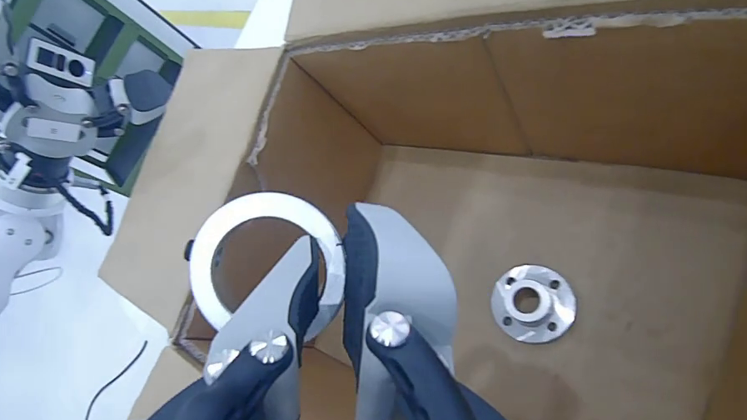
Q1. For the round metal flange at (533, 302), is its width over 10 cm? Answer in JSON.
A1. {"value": false}

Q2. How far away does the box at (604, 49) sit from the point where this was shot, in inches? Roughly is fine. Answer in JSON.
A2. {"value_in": 7}

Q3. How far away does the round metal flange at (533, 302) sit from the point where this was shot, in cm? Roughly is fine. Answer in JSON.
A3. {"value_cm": 29}

